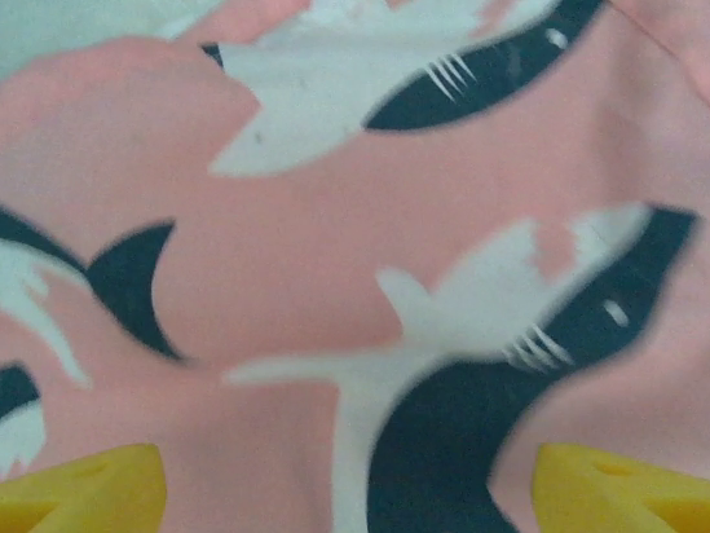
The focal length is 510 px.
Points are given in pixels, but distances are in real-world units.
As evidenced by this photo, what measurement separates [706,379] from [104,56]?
18.8cm

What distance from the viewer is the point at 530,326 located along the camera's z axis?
14.5cm

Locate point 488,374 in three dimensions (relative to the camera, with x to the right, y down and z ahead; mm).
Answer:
(38, 31, 144)

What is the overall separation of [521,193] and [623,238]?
0.034 metres

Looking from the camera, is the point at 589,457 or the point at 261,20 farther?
the point at 261,20

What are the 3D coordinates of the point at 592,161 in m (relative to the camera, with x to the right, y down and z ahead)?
(0.066, -0.029, 0.142)

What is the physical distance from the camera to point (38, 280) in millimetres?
127

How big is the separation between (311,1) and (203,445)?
120 millimetres

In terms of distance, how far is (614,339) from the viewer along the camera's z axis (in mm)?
147

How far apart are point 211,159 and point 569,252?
0.101 metres

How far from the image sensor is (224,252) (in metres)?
0.132

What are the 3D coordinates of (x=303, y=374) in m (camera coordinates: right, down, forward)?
(-0.014, 0.030, 0.139)

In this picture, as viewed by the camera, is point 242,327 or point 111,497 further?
point 242,327

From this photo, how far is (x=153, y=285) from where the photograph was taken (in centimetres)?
13.1

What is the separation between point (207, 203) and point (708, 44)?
143 millimetres

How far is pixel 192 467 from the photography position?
0.454 feet

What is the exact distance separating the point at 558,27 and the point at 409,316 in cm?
8.6

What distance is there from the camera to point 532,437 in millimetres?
146

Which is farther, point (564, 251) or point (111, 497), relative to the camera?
point (564, 251)

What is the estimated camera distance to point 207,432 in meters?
0.138

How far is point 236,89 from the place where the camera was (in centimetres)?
12.7
